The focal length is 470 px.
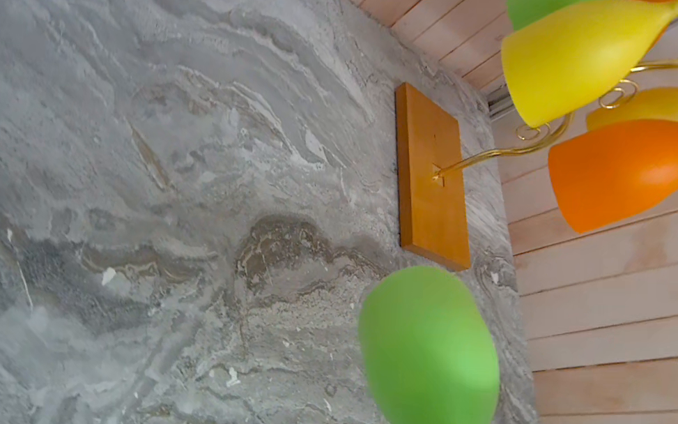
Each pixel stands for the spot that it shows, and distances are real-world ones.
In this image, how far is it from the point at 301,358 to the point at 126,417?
157mm

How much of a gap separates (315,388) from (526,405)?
40.4 cm

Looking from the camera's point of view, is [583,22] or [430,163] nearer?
[583,22]

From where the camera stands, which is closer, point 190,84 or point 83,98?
point 83,98

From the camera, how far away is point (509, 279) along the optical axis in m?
0.735

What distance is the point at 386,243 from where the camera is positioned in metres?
0.543

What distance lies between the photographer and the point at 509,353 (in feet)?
2.198

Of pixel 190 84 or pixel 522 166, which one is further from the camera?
pixel 522 166

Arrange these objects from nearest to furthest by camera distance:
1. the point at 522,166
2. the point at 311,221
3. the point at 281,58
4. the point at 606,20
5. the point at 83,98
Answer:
the point at 83,98 → the point at 606,20 → the point at 311,221 → the point at 281,58 → the point at 522,166

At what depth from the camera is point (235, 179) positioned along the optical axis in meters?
0.419

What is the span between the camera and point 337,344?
44.4 cm

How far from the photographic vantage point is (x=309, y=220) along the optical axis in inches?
18.39

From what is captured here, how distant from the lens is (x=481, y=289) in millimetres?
666

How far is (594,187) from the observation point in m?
0.418

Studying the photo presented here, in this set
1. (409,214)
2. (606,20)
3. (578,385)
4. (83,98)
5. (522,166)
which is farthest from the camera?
(522,166)

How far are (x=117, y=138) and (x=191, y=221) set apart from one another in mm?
79

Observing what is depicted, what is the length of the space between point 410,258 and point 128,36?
0.363m

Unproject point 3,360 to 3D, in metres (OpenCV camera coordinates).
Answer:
(-0.198, 0.082, 0.261)

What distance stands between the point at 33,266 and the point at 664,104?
61.2 centimetres

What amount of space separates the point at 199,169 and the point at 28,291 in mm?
158

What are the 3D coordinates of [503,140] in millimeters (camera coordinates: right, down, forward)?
(302, -117, 898)

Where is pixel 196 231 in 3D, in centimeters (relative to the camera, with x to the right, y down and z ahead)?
(-11.6, 1.7, 37.5)

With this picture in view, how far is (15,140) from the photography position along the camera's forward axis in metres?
0.304
